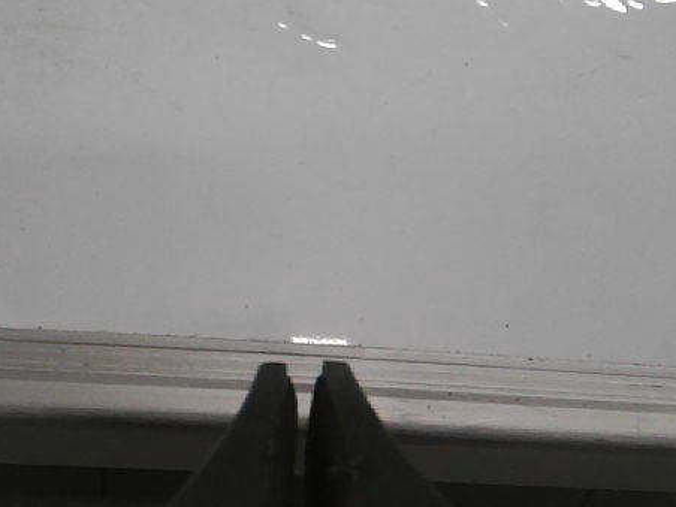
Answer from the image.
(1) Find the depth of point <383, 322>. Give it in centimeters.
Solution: Around 19.0 centimeters.
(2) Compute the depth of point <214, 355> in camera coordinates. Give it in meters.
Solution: It's 0.185 meters away.
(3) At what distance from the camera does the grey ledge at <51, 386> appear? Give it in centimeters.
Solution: It's about 17.5 centimeters away.
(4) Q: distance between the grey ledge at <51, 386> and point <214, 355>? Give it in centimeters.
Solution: Somewhere around 3.9 centimeters.
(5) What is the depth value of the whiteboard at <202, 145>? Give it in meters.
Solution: Around 0.188 meters.
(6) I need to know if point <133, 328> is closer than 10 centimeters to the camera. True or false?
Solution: false
